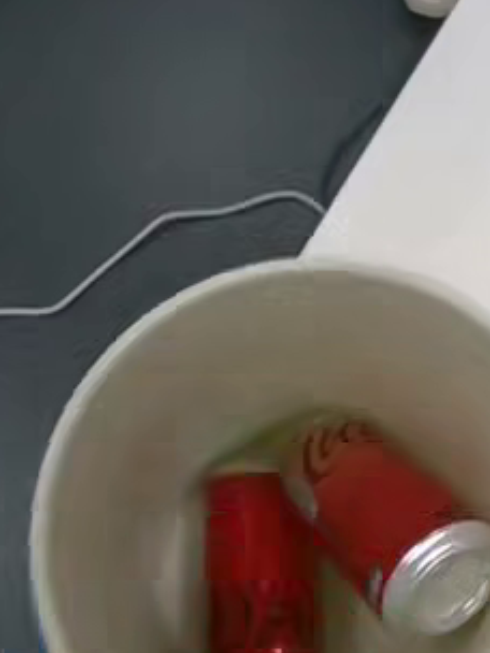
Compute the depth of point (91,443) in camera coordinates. About 31.8 centimeters.
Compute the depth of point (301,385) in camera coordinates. About 42.9 centimeters.
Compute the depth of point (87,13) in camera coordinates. About 161.9 centimeters.
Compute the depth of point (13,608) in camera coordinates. About 123.3 centimeters.
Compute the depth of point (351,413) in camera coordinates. About 44.7 centimeters.
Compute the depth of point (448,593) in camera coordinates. About 34.6 centimeters.
